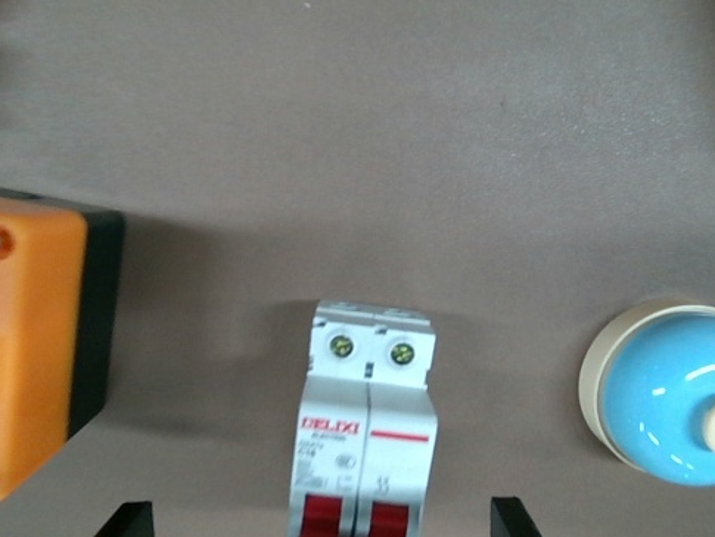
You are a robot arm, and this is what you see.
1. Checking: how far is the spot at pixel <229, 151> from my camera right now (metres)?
approximately 0.20 m
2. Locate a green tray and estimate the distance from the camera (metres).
no green tray visible
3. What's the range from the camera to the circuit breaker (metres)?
approximately 0.14 m
